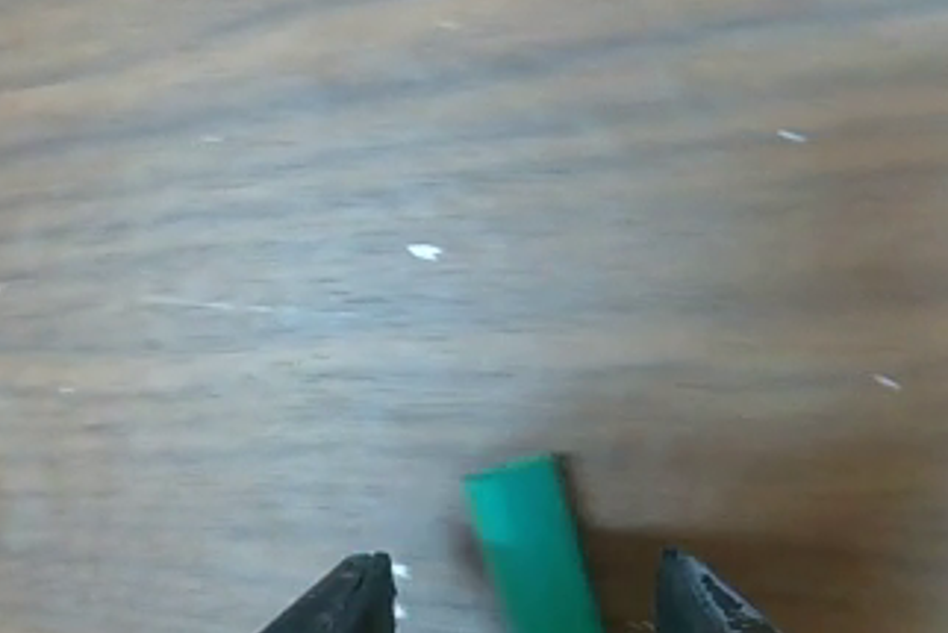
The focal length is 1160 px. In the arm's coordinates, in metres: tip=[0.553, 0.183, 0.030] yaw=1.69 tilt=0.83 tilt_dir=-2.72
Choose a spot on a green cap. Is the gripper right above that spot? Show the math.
Green cap: at (537, 575)
Where the gripper would land: (531, 570)
Error right in the picture: about 0.001 m
Error up in the picture: about 0.000 m
Picture right, in the arm's axes = (cos(yaw), sin(yaw)) = (cos(1.69), sin(1.69)) = (-0.119, 0.993)
Picture up, in the arm's axes = (-sin(yaw), cos(yaw)) = (-0.993, -0.119)
Move = error right * picture right + error up * picture up = 0.001 * (-0.119, 0.993) + 0.000 * (-0.993, -0.119) = (0.000, 0.001) m
Target = tip + move = (0.553, 0.183) + (0.000, 0.001) = (0.553, 0.184) m
Distance to move = sqrt(0.000^2 + 0.001^2) = 0.001 m
Lined up (within 0.02 m)? 0.001 < 0.02, so yes
